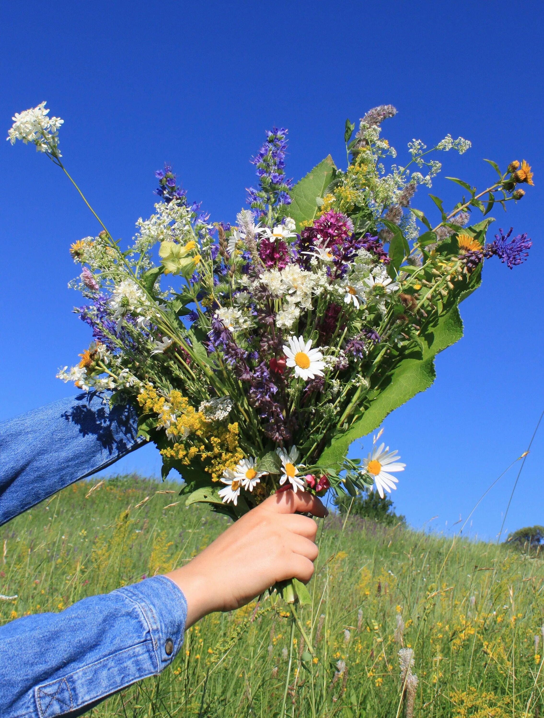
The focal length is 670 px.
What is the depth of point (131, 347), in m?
0.557
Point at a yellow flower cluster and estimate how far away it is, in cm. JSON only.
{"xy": [194, 429], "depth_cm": 48.9}
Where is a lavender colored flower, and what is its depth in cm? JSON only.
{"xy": [271, 175], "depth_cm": 57.0}
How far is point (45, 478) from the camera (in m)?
0.553
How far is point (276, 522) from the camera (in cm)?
44.1
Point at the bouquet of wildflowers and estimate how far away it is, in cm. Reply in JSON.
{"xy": [284, 311], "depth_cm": 47.8}
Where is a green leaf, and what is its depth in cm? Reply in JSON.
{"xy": [398, 386], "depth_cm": 49.9}
